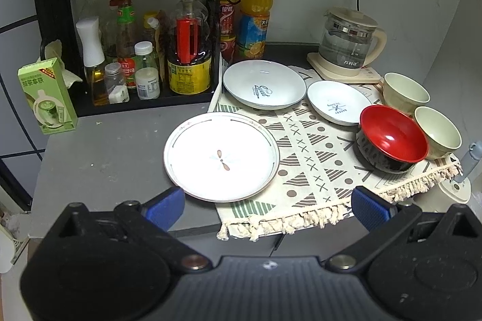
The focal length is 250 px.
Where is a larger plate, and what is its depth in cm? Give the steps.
Location: (222, 157)
Endpoints: (163, 157), (279, 157)
Size in the image = 279 - 163 = 116 px
Physical size ≈ 19.5 cm
Depth = focal length · physical size / size in the image = 250 · 19.5 / 116 = 42.0 cm
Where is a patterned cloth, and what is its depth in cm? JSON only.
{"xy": [322, 164], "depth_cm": 47.4}
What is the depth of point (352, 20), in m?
0.59
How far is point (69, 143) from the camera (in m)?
0.40
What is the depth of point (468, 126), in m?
0.94
